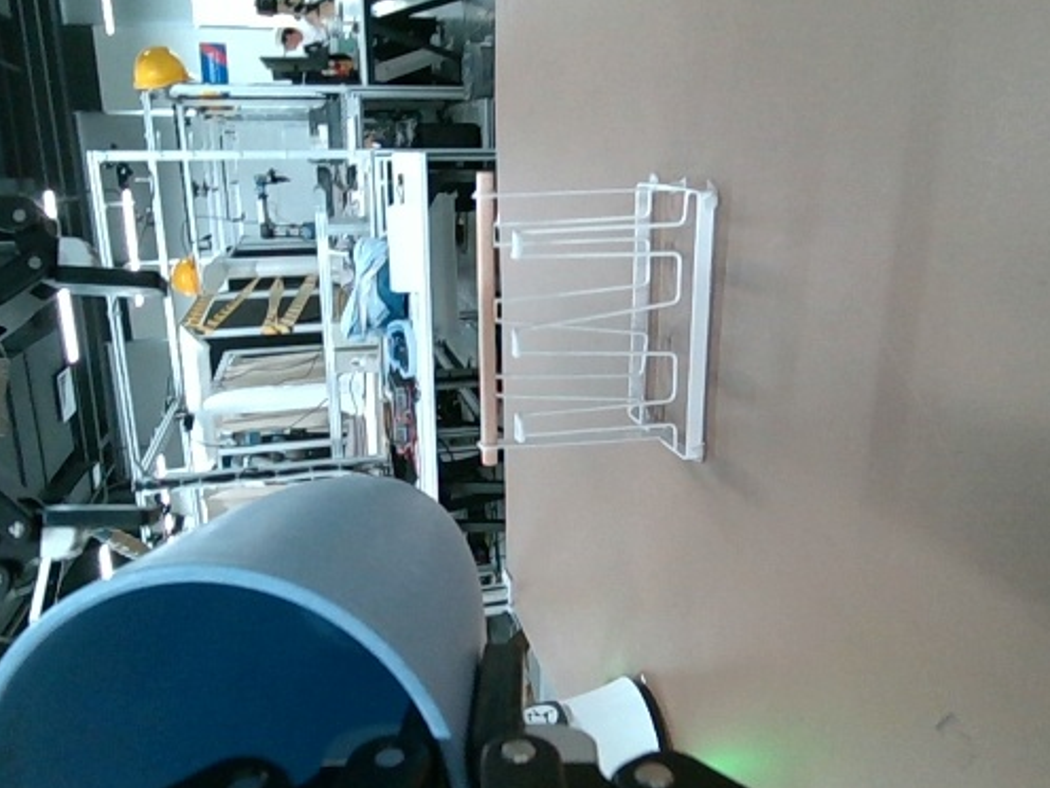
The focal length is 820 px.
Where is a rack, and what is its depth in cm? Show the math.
Location: (587, 323)
Endpoints: (597, 444), (608, 190)
Apparent size = sqrt((608 - 597)^2 + (444 - 190)^2) = 254 px
Real size: about 29.1 cm
Distance = focal length * real size / apparent size = 820 * 29.1 / 254 = 93.9 cm
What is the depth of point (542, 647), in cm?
139.7
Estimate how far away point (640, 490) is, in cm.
88.1
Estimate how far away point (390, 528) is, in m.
0.16
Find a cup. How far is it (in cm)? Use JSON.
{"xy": [227, 664], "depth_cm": 18.4}
